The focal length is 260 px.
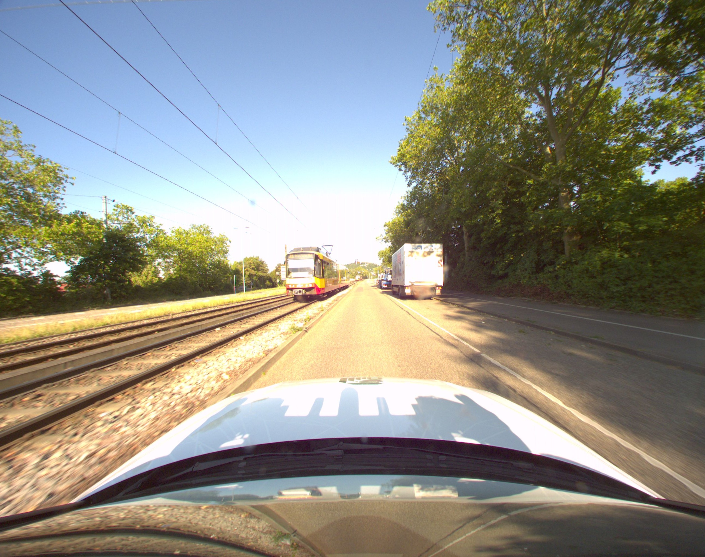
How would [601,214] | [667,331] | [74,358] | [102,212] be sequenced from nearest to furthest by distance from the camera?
[74,358], [667,331], [601,214], [102,212]

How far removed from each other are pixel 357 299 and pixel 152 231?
97.0 ft

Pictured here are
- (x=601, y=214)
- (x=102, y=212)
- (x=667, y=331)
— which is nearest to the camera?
(x=667, y=331)

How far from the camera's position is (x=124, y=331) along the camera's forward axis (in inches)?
345

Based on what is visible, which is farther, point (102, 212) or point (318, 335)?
point (102, 212)

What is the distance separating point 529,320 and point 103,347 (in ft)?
37.8

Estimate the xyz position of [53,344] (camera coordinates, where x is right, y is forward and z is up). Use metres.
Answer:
(-7.82, 6.79, -1.73)

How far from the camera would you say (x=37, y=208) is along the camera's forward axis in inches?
759

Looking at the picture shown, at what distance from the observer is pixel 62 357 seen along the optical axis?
5575mm

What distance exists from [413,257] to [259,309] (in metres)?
10.00

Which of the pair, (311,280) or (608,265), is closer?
(608,265)

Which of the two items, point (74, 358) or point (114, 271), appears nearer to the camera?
point (74, 358)

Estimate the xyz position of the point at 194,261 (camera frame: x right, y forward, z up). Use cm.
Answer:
(-2696, 4369, 255)

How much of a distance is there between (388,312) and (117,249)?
1300 inches

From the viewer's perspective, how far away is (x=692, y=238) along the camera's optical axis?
9.18 metres

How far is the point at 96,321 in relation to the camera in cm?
980

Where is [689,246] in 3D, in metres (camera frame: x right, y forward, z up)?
(11.21, 8.89, 1.02)

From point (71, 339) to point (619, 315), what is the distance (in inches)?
632

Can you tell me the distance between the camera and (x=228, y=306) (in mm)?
17037

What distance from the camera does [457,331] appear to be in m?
7.50

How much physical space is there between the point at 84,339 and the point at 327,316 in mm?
7304

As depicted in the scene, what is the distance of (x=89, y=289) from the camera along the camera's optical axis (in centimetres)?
2709

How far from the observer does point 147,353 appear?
5802 mm
